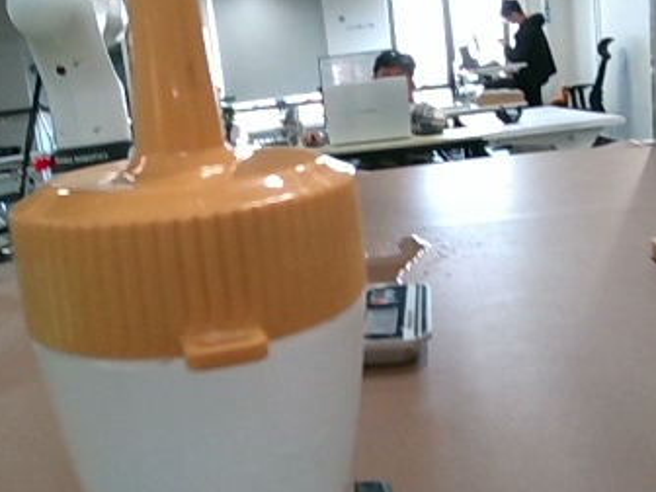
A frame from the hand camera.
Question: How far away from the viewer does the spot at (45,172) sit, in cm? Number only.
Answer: 111

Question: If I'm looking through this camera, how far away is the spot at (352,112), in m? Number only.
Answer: 2.90

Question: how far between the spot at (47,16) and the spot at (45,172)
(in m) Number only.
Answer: 0.24

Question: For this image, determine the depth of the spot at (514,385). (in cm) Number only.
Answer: 44

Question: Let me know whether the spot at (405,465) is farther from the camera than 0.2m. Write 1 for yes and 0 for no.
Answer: 1

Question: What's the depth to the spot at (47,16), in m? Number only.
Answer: 0.98

